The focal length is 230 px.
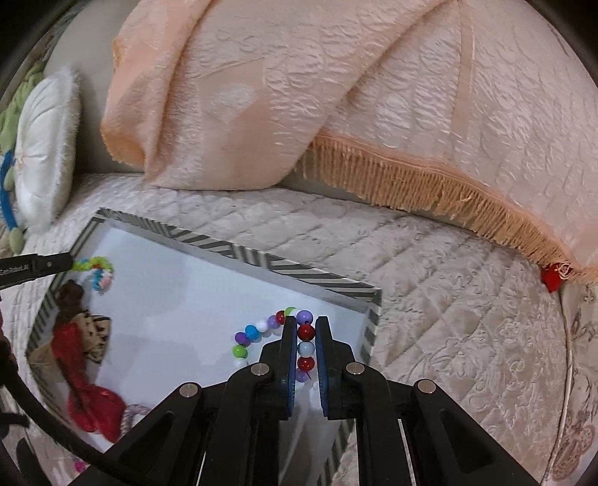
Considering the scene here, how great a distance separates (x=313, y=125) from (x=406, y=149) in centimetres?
7.5

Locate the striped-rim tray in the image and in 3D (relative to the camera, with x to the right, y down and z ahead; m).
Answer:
(318, 274), at (0.012, 0.006, 0.152)

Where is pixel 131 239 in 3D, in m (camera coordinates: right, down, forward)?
(-0.196, -0.030, 0.214)

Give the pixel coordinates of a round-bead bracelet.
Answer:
(261, 329)

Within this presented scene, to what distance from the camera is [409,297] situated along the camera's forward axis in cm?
17.5

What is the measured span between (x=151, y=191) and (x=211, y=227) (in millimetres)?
151

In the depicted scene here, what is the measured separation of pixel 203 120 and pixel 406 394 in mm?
275

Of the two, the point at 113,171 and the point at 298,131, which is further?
the point at 113,171

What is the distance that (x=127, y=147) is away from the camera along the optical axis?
0.760 feet

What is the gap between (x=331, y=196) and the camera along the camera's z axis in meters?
0.237

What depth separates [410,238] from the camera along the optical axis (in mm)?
208

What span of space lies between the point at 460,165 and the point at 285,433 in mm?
245

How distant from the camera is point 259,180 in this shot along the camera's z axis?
0.225m

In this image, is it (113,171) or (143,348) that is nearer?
(143,348)

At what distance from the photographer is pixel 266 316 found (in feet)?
0.551

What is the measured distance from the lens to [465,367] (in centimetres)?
13.9

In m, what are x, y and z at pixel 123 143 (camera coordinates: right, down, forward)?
(-0.251, -0.173, 0.221)

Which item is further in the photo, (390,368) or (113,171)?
(113,171)

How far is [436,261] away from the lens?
19.4 centimetres
